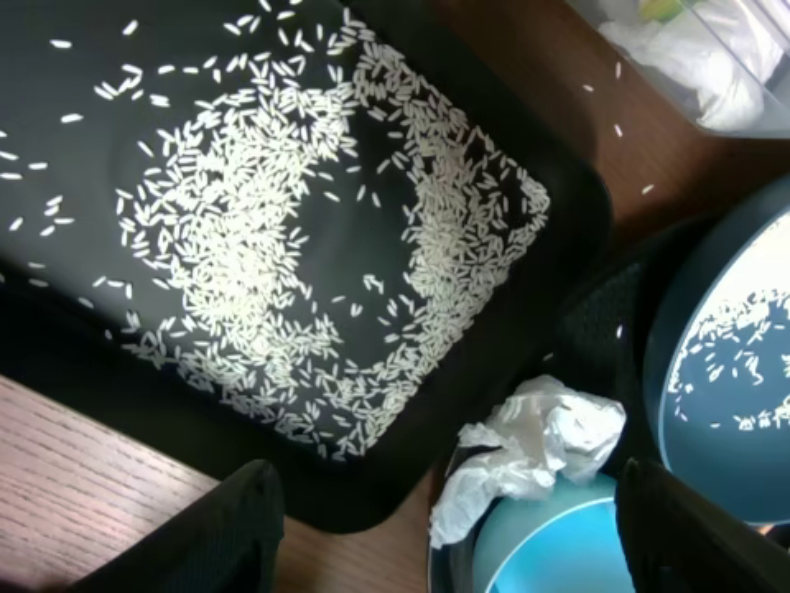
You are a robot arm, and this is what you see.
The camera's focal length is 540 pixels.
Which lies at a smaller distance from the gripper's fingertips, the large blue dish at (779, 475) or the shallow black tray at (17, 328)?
shallow black tray
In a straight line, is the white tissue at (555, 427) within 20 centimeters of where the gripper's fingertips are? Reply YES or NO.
YES.
